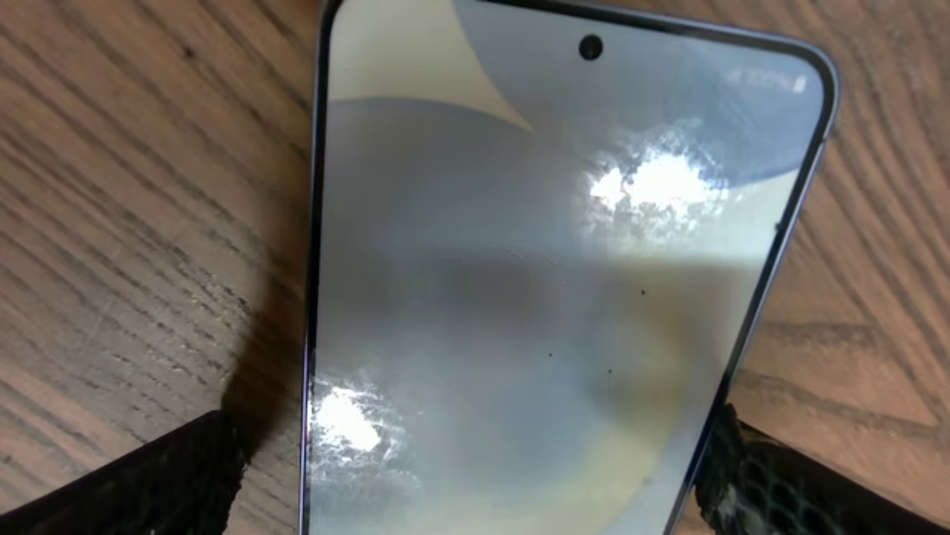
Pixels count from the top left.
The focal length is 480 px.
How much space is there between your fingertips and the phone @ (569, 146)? 58 millimeters.
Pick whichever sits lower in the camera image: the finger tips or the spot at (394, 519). The spot at (394, 519).
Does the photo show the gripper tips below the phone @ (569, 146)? Yes.
